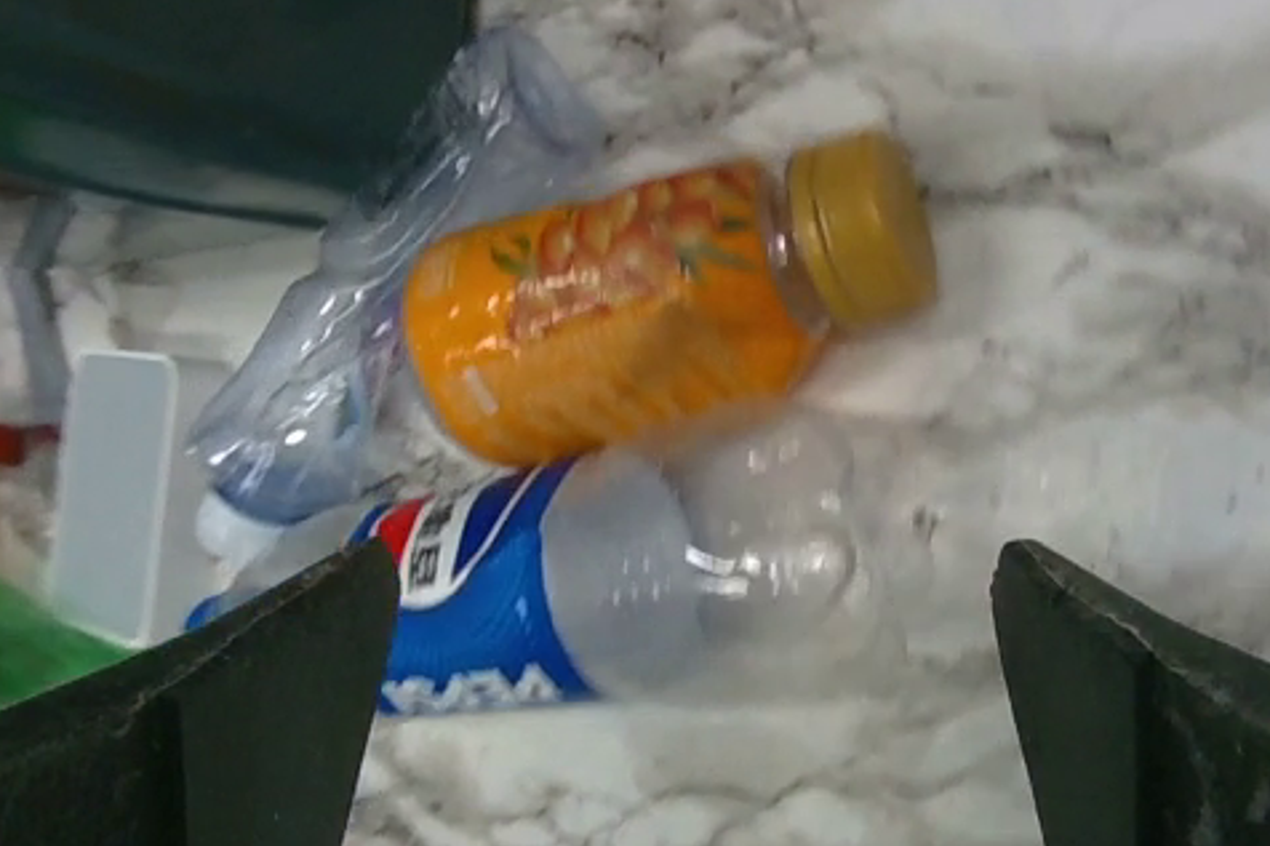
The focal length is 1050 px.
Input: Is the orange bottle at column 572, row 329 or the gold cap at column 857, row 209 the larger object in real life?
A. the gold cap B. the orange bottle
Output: B
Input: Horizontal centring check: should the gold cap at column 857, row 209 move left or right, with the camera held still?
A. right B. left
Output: B
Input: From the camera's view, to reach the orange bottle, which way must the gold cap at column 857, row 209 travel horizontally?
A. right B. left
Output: B
